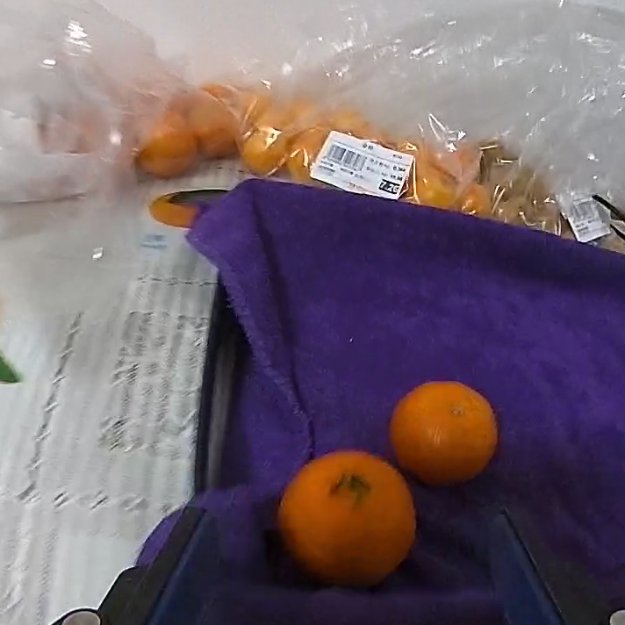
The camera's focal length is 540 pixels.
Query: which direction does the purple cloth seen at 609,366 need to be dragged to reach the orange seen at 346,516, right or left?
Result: left
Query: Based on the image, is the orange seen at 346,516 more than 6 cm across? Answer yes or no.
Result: no
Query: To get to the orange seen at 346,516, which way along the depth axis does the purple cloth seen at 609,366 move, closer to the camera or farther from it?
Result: closer
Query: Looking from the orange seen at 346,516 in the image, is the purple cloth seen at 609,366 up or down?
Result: up
